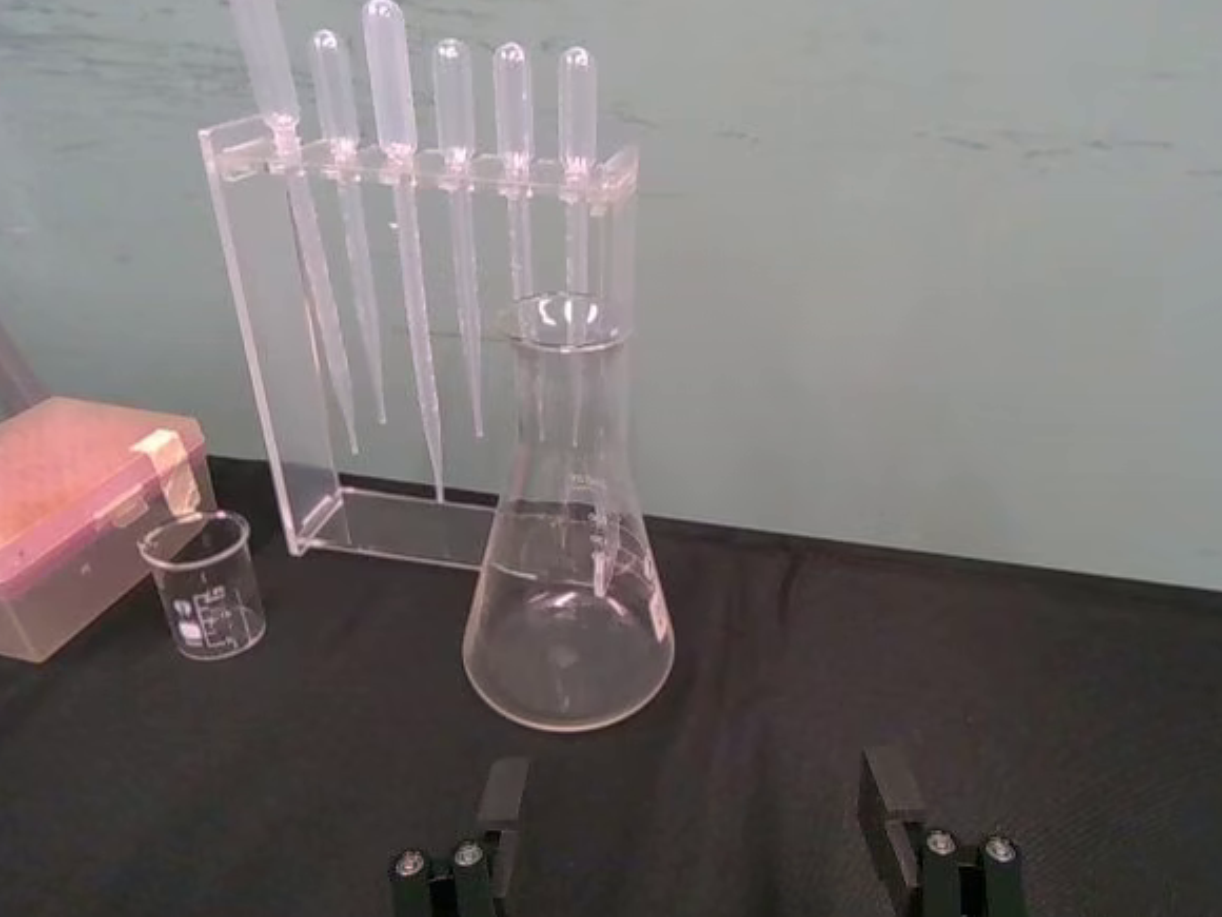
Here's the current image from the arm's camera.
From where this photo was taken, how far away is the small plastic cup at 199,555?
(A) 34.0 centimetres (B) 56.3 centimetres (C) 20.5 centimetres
(A) 34.0 centimetres

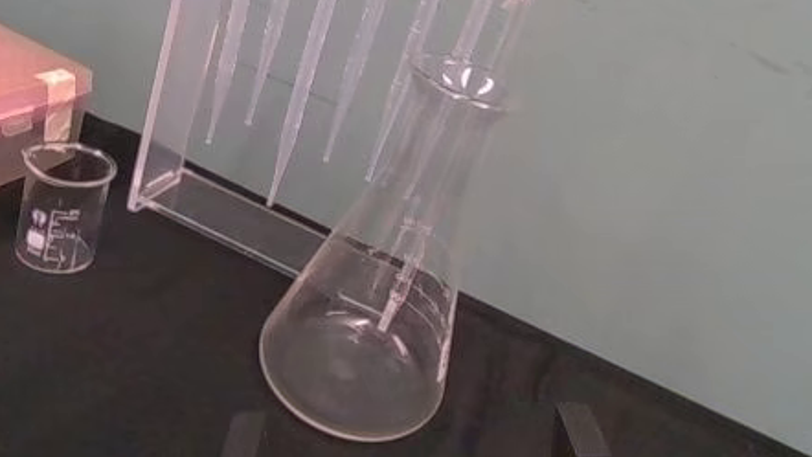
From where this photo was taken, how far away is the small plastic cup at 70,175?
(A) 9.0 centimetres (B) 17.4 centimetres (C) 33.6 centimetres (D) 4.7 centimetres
(C) 33.6 centimetres

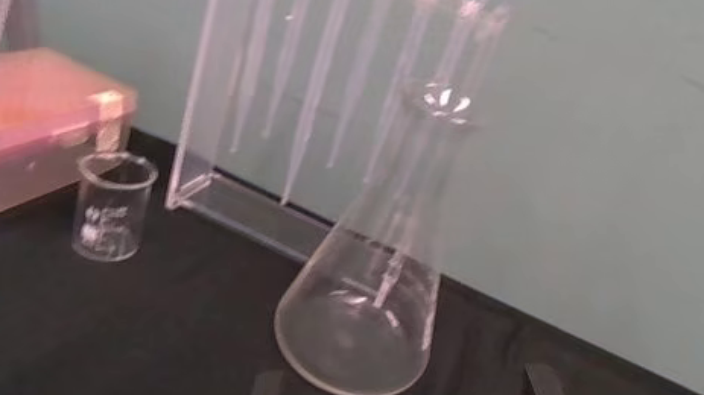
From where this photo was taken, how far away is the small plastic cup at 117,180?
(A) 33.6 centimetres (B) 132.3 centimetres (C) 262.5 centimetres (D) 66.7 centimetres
(A) 33.6 centimetres

